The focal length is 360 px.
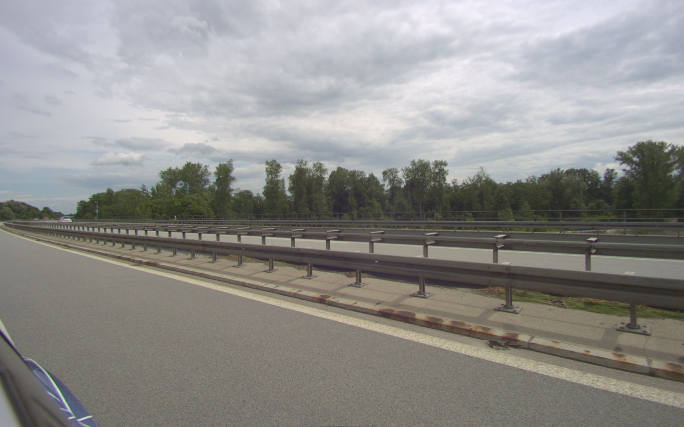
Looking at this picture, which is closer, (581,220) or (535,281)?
(535,281)

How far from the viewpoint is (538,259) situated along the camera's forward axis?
8.98m

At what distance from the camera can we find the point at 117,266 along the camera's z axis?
451 inches

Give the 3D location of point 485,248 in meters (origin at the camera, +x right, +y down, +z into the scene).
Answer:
(2.74, 0.65, 6.56)

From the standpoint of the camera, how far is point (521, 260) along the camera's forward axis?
8.76 m

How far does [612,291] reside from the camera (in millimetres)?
3810

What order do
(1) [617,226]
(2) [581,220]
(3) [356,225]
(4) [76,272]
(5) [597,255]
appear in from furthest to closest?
(3) [356,225]
(2) [581,220]
(1) [617,226]
(4) [76,272]
(5) [597,255]

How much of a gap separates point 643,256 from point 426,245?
11.2 ft

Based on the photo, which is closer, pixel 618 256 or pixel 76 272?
pixel 618 256

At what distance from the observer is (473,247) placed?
22.2 ft

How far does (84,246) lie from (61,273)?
10.2 metres

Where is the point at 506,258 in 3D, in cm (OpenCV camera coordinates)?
(450, 118, 943)

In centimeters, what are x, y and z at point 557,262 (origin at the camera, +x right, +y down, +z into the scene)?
(521, 115, 839)

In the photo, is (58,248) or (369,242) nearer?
(369,242)

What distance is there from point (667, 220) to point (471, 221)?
8.34m

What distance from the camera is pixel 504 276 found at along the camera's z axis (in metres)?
4.60

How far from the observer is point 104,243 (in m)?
19.2

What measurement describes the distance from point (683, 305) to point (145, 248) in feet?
54.1

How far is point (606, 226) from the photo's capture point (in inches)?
608

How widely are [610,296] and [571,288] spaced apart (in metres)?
0.36

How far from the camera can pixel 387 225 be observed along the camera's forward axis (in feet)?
75.5

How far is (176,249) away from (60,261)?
19.2 feet

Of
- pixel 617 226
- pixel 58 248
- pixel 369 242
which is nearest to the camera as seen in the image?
pixel 369 242
